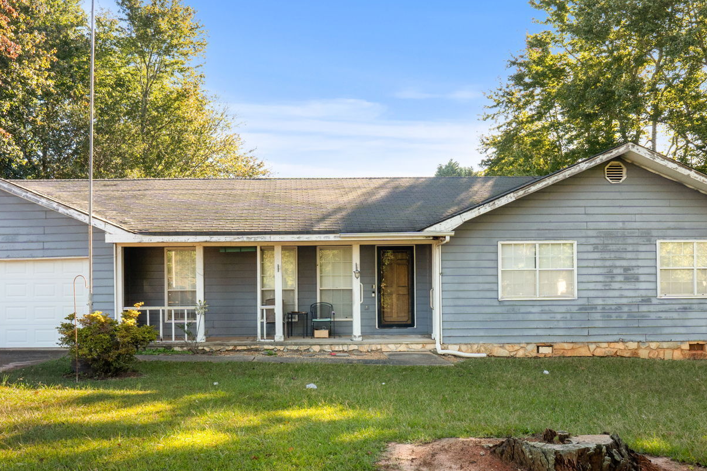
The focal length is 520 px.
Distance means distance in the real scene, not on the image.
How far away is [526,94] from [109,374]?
2208cm

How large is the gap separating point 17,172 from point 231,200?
40.5ft

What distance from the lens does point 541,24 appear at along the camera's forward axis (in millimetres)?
24653

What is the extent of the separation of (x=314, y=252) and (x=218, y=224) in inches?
95.2

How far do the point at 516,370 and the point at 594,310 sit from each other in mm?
3549

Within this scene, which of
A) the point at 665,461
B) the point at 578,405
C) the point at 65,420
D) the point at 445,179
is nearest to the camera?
the point at 665,461

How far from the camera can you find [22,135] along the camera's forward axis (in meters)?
20.3

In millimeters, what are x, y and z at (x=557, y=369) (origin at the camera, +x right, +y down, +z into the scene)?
(3733, 2519, 9867)

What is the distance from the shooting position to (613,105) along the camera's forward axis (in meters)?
19.1

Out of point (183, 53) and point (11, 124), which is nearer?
point (11, 124)

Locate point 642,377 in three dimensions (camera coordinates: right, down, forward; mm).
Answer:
(4861, 2456, 9168)

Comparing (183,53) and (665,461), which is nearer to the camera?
(665,461)

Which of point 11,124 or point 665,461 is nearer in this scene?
point 665,461

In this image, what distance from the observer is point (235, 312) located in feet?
41.3

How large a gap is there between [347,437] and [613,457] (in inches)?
89.7

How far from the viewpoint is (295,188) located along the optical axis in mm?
15374

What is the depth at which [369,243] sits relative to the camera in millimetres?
12500

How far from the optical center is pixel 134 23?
2618cm

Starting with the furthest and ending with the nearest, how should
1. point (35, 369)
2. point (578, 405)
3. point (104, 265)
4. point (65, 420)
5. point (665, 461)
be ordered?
point (104, 265) > point (35, 369) > point (578, 405) > point (65, 420) > point (665, 461)

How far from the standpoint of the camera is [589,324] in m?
12.0

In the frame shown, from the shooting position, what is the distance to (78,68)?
72.6 ft

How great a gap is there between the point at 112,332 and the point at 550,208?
9.32 metres

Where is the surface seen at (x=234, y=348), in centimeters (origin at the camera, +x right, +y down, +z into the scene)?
(-261, 249, 1107)
